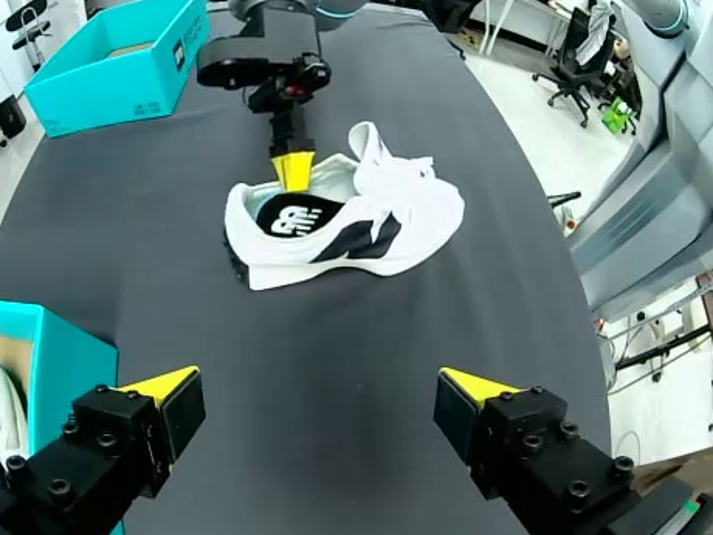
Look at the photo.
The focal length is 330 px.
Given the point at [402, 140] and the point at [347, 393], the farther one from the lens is the point at [402, 140].
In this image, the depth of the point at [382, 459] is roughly 29.9 cm.
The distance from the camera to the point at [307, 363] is 33.1 cm.
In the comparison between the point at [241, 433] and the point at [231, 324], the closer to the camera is the point at [241, 433].
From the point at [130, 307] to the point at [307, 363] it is 21.7 cm.
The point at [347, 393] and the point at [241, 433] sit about 11.8 cm from each other.
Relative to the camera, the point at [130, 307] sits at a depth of 31.4 cm.
